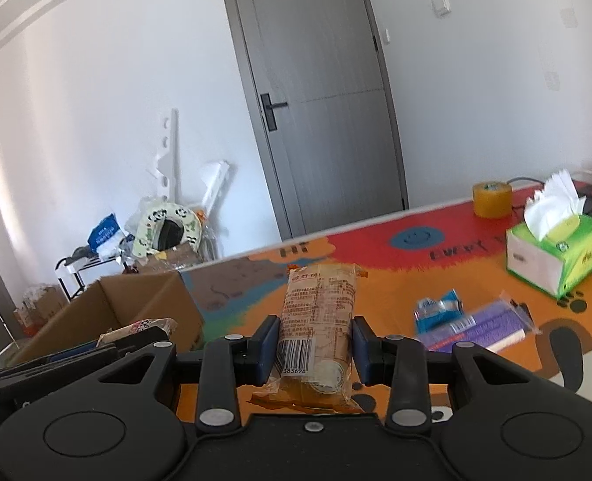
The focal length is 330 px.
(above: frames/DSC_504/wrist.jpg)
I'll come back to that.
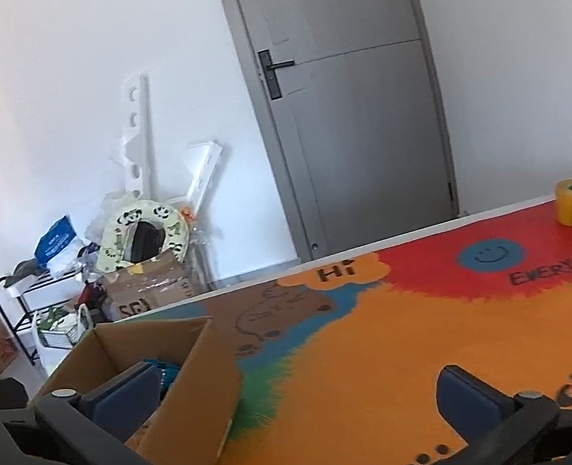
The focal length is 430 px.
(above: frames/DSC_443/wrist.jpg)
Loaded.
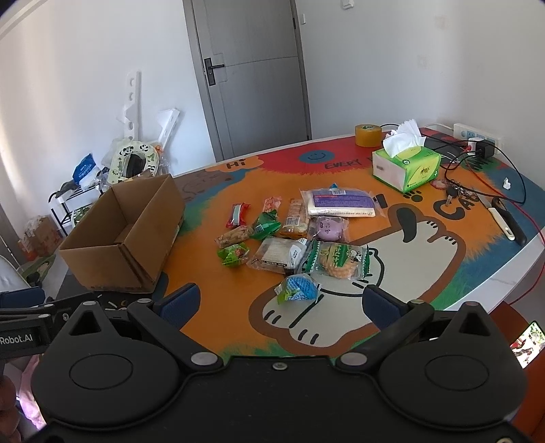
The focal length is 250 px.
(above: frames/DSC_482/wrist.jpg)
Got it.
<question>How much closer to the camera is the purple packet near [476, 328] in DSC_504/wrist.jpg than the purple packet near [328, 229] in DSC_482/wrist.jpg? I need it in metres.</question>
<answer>0.110 meters</answer>
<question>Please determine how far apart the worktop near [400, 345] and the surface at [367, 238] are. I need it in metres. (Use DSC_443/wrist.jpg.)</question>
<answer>roughly 1.741 meters</answer>
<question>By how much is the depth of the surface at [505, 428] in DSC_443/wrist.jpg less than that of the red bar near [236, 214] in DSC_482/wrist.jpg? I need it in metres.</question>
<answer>0.369 meters</answer>
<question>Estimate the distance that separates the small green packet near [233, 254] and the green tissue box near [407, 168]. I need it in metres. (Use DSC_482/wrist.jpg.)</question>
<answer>roughly 0.336 meters</answer>
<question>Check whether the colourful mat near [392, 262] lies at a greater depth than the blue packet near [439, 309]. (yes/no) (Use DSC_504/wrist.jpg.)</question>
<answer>yes</answer>
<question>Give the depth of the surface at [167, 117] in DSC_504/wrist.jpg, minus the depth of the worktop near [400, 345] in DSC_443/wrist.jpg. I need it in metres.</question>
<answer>1.330 meters</answer>
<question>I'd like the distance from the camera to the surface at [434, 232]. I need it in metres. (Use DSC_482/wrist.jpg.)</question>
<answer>roughly 0.356 meters</answer>
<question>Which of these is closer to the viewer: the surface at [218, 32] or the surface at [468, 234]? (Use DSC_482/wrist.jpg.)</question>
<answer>the surface at [468, 234]</answer>
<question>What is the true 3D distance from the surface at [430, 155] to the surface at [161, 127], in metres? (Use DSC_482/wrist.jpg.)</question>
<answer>roughly 1.873 meters</answer>
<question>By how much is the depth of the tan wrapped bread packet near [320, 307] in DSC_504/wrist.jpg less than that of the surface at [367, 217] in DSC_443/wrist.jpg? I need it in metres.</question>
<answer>1.971 meters</answer>
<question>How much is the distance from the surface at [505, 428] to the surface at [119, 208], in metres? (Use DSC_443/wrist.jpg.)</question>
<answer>roughly 1.749 meters</answer>
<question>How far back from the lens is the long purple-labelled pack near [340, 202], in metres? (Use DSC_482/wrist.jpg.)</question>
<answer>roughly 0.393 meters</answer>
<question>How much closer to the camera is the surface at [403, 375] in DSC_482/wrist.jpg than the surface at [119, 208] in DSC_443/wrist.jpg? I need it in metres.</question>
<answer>1.615 meters</answer>
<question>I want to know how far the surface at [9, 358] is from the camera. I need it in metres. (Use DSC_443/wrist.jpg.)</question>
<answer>roughly 2.124 meters</answer>
